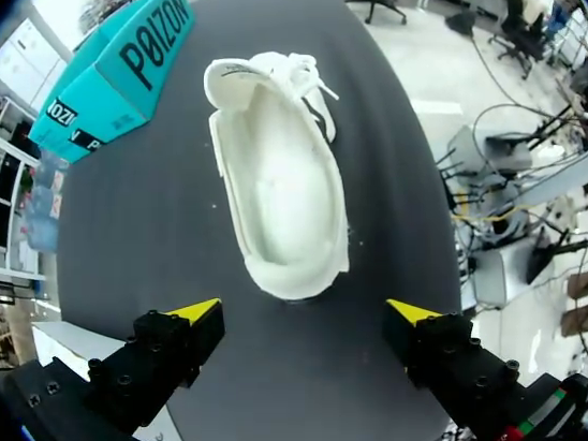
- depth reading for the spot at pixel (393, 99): 258 millimetres
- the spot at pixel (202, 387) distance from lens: 204 millimetres
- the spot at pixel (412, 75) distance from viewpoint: 1157 millimetres
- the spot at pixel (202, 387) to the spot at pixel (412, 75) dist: 1777 millimetres
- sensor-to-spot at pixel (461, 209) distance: 806 millimetres
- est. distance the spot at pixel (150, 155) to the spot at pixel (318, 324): 321 millimetres
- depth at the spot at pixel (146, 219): 258 millimetres
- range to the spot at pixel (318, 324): 210 millimetres
